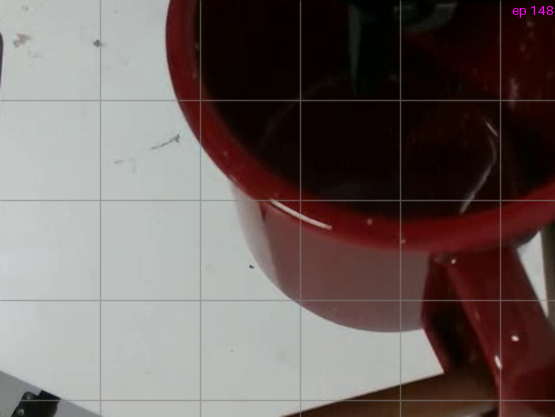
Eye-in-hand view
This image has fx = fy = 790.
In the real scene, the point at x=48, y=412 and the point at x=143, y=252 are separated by 33 cm, point to point.
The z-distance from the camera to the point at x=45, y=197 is 53 cm.
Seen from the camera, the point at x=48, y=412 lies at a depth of 79 cm.
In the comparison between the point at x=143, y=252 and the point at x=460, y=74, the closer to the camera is the point at x=460, y=74.
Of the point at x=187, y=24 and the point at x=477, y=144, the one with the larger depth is the point at x=477, y=144.
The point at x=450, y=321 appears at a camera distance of 19 cm.
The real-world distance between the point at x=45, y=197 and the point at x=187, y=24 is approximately 39 cm.
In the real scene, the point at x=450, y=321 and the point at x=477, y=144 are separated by 5 cm, point to point.
